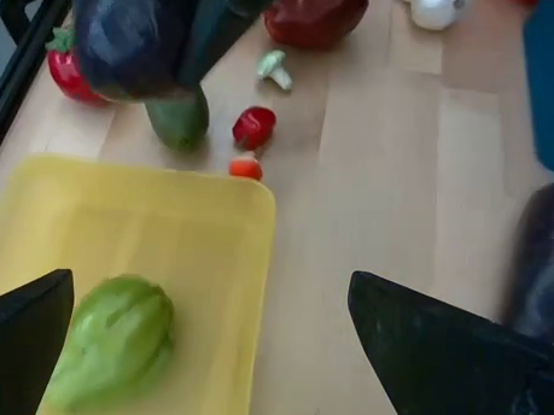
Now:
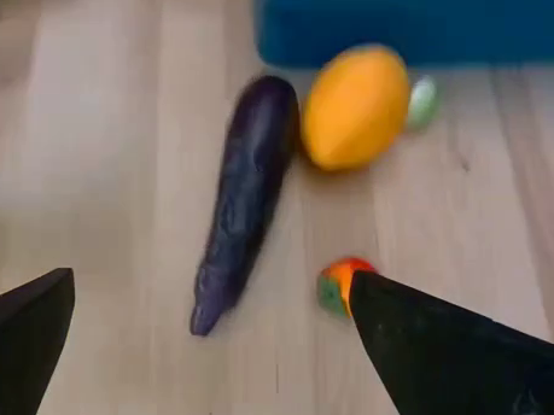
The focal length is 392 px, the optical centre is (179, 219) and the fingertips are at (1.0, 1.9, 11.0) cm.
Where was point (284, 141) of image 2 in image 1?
out of view
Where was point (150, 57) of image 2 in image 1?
[428, 144]
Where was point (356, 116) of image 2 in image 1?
out of view
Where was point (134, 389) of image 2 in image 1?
out of view
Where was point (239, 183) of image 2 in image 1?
[547, 272]
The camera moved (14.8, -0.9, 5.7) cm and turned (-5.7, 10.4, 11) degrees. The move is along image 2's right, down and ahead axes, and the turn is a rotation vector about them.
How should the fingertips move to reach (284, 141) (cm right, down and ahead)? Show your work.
Match in image 1: out of view, so can't triangulate
Depth by eye: about 22.3 cm
Right of the camera = (x - centre x) * depth / focal length = (284 - 179) * 22.3 / 392 = 6.0 cm
Down from the camera = (y - centre y) * depth / focal length = (141 - 219) * 22.3 / 392 = -4.4 cm
From the fingertips = (right, down, depth) - fingertips = (6.0, -4.4, 22.3) - (1.0, 1.9, 11.0) = (5.0, -6.3, 11.3) cm
Is that point where the fingertips would close? no
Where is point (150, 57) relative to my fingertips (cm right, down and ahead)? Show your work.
Match in image 1: (428, 144)
Lens distortion: small
Corrected for the turn = (428, 144) rotated by (5.7, -10.4, -11) degrees = (323, 74)
Parallax in x = 323 - 150 = 173 px
Pixels from centre = 323 - 179 = 144 px
Depth = (focal length * move right - pixels from centre * move ahead) / parallax = (392 * 14.8 - 144 * 5.7) / 173 = (5801.6 - 820.8) / 173 = 4980.8 / 173 = 28.8 cm
Right of the camera = (x - centre x) * depth / focal length = (150 - 179) * 28.8 / 392 = -2.1 cm
Down from the camera = (y - centre y) * depth / focal length = (57 - 219) * 28.8 / 392 = -11.9 cm
From the fingertips = (right, down, depth) - fingertips = (-2.1, -11.9, 28.8) - (1.0, 1.9, 11.0) = (-3.1, -13.8, 17.8) cm
Is that point where the fingertips would close? no
